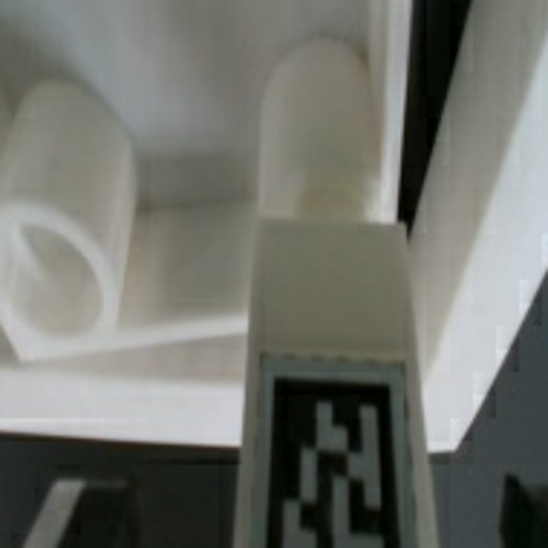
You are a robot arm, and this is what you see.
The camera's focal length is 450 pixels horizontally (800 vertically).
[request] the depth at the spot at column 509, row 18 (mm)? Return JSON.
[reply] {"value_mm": 93}
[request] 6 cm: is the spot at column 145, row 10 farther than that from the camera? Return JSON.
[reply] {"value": true}
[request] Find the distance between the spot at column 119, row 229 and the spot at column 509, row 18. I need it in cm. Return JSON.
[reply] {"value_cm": 9.6}
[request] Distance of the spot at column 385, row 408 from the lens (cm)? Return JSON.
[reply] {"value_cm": 6.9}
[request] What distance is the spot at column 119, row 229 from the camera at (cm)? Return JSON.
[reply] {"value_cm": 12.1}
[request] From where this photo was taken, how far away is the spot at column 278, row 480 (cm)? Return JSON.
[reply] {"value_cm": 6.5}
